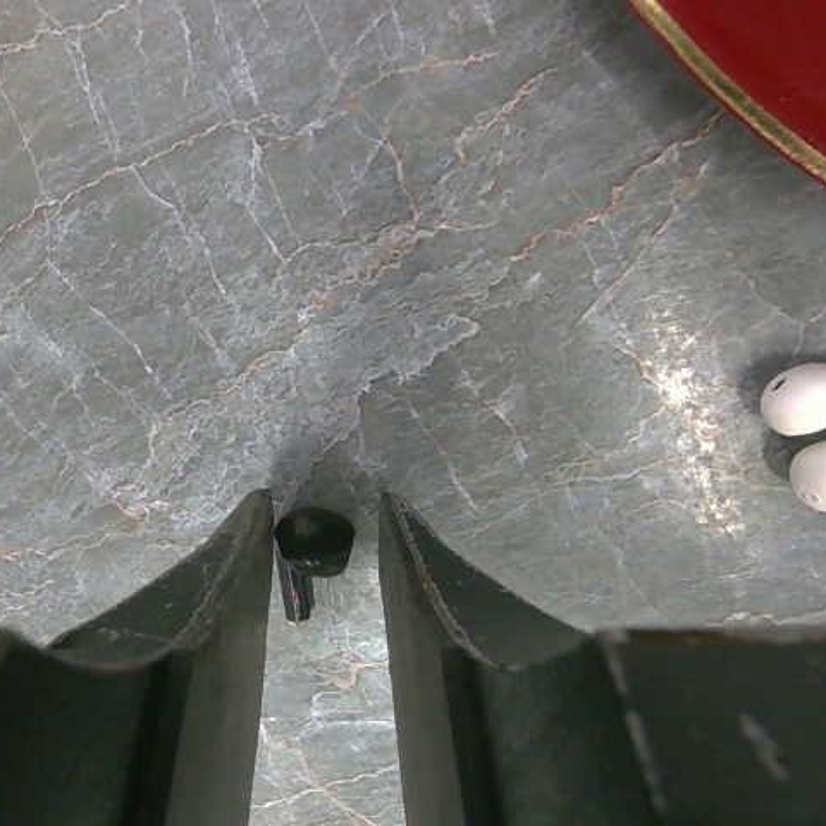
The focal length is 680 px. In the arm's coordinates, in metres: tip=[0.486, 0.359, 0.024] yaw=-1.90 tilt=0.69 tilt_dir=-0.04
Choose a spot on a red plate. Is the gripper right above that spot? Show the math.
Red plate: pixel (797, 67)
Going straight down, the gripper lands at: (326, 506)
Error right in the picture ≈ 0.083 m
Error up in the picture ≈ 0.085 m
Picture right, in the arm's axes = (cos(yaw), sin(yaw)) = (cos(-1.90), sin(-1.90)) = (-0.323, -0.946)
Picture up, in the arm's axes = (-sin(yaw), cos(yaw)) = (0.946, -0.323)
Move = error right * picture right + error up * picture up = 0.083 * (-0.323, -0.946) + 0.085 * (0.946, -0.323) = (0.054, -0.106) m
Goal = tip + move = (0.486, 0.359) + (0.054, -0.106) = (0.540, 0.253) m
Length of the move = sqrt(0.054^2 + (-0.106)^2) = 0.119 m
Lined up (within 0.02 m)? 0.119 >= 0.02, so no
